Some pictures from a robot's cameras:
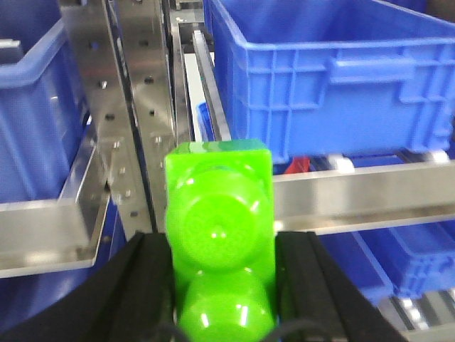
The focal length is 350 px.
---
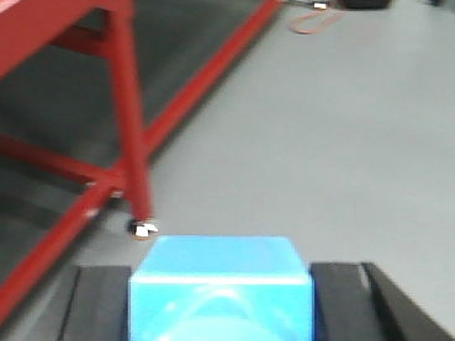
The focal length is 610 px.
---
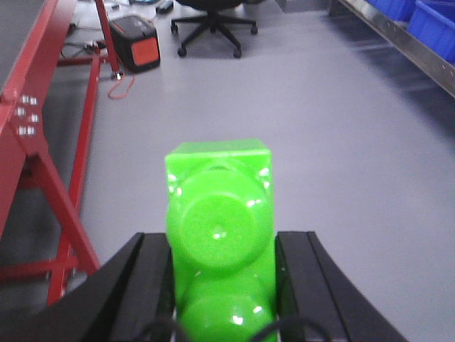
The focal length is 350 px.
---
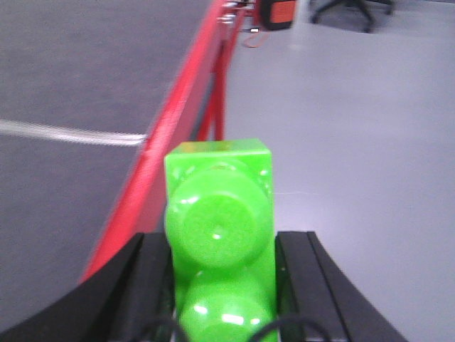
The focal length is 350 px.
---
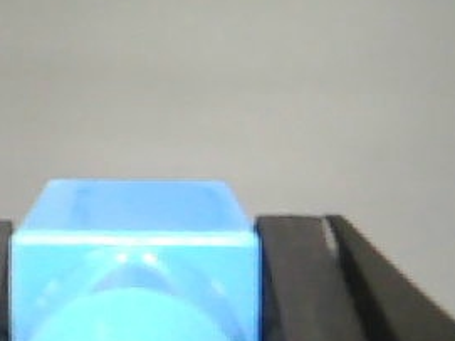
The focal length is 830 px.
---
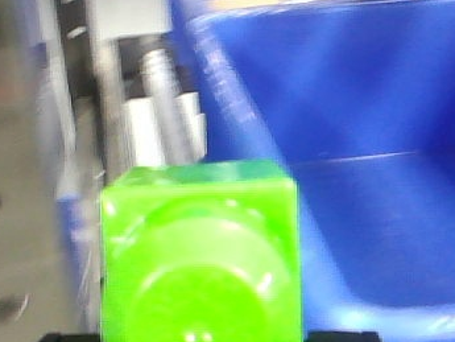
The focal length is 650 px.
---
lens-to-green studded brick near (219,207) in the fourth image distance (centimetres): 10
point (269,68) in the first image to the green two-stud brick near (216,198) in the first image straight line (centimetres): 35
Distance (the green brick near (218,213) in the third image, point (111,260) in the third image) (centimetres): 4
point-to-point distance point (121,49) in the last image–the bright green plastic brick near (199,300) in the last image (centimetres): 89
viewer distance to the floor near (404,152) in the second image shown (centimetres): 179
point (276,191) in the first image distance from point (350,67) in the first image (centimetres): 17
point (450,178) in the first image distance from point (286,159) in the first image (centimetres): 21
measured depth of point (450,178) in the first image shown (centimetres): 46
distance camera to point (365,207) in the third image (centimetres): 147
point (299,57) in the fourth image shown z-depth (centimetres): 224
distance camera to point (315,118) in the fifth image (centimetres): 169
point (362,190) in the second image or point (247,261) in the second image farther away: point (362,190) in the second image
